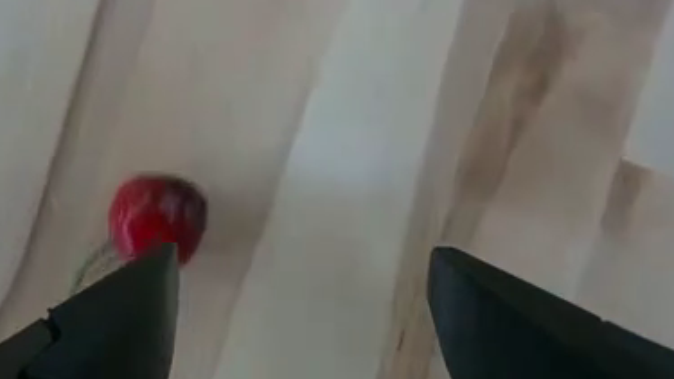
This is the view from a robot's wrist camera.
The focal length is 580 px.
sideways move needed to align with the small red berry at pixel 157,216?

Left: 1.3 in

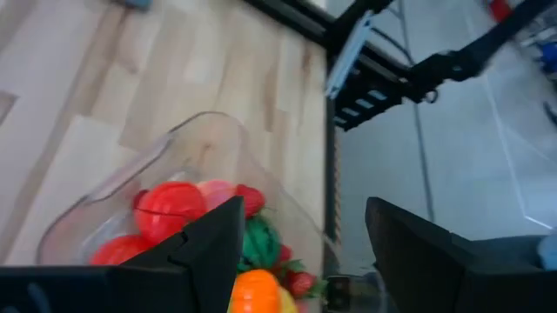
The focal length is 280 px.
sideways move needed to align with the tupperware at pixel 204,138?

Left: 4.1 in

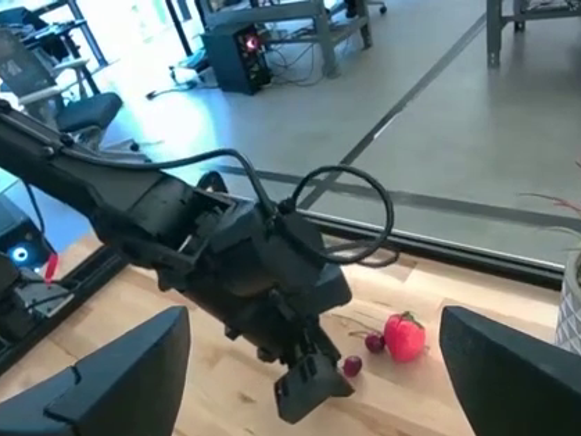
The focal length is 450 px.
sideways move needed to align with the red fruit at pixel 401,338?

Right: 4.4 in

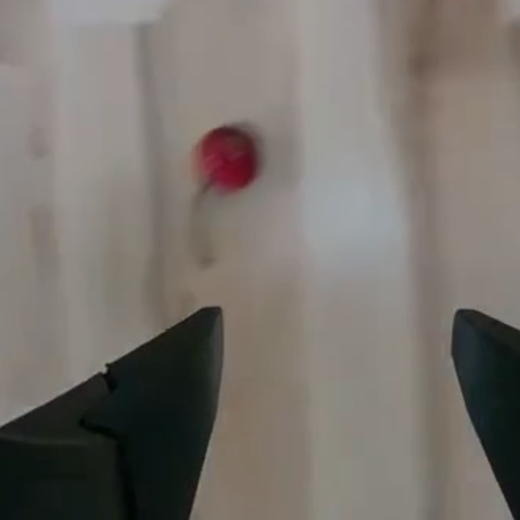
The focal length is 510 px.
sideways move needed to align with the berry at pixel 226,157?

Left: 1.3 in

